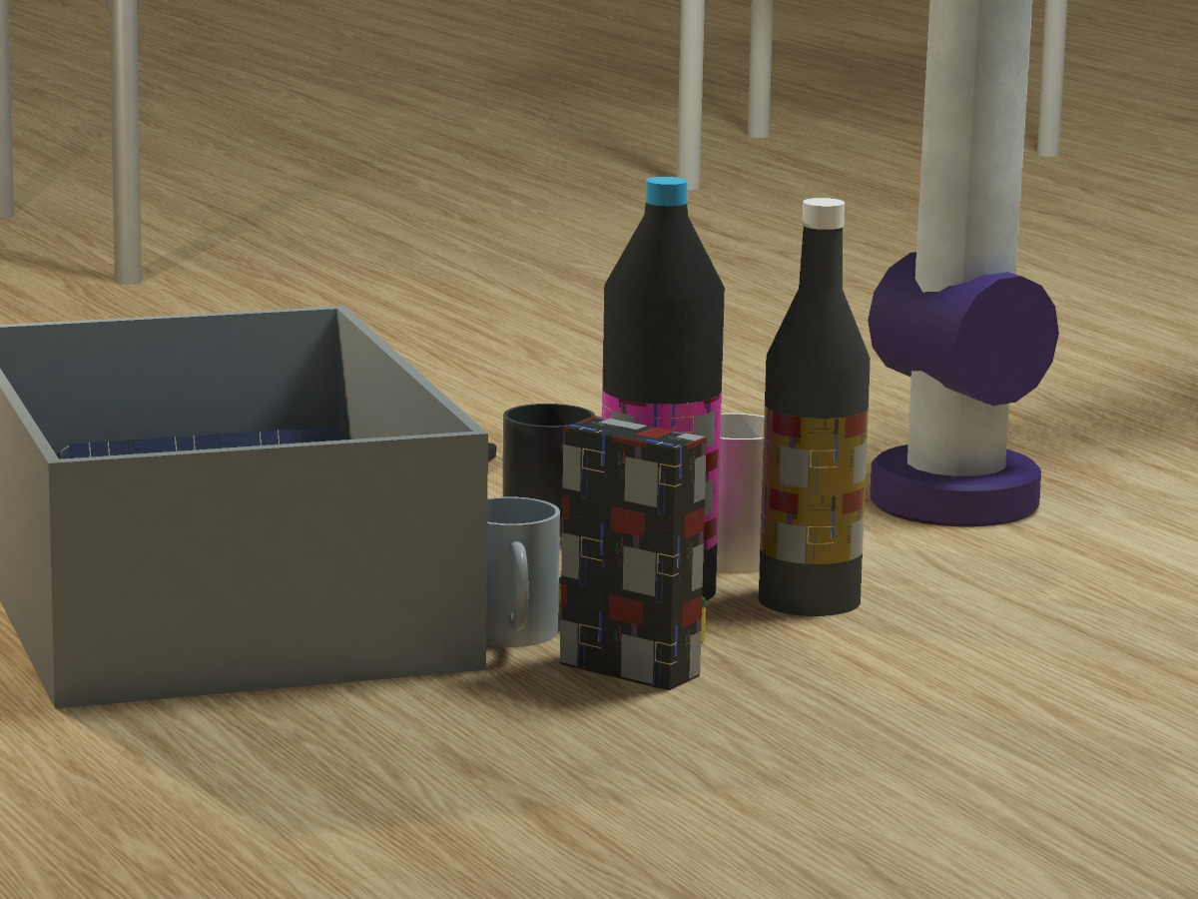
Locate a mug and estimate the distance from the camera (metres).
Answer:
(522, 571), 2.353 metres

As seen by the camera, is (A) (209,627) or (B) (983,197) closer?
(A) (209,627)

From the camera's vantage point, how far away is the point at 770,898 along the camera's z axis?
6.468 feet

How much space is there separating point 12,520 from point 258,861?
18.82 inches

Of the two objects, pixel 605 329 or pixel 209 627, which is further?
pixel 605 329

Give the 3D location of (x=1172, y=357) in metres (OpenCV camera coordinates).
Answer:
(0.556, -0.090, 3.283)

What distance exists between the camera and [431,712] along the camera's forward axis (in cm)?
226.8

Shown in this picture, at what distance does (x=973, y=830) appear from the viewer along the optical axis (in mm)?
2080

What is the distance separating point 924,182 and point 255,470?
0.69 metres

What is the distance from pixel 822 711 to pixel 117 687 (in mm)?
474

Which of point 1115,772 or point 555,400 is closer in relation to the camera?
point 1115,772

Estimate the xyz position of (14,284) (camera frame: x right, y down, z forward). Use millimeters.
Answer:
(-604, -171, 3501)

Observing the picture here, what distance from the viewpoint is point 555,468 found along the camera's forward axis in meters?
2.65

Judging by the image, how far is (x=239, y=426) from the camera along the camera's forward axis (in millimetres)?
2664

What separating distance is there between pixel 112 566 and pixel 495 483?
61.0 centimetres

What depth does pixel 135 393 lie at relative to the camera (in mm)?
2630

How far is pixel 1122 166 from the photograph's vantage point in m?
4.26

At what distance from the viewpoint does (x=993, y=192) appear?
2669mm
